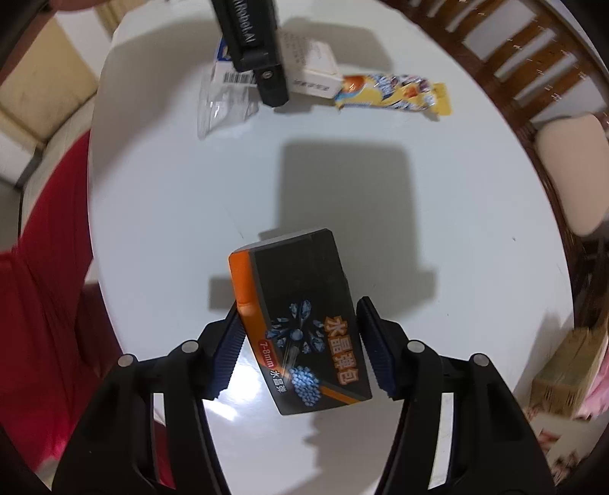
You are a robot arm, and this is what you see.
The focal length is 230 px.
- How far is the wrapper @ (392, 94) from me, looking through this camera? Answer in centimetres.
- 15.0 centimetres
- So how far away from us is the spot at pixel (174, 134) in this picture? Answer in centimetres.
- 16.1 centimetres
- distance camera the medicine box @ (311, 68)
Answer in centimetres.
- 12.0 centimetres
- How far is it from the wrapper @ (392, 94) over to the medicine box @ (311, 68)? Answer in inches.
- 2.8 inches
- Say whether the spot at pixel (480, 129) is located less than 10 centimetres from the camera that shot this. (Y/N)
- N
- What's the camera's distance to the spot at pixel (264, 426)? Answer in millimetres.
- 127 millimetres
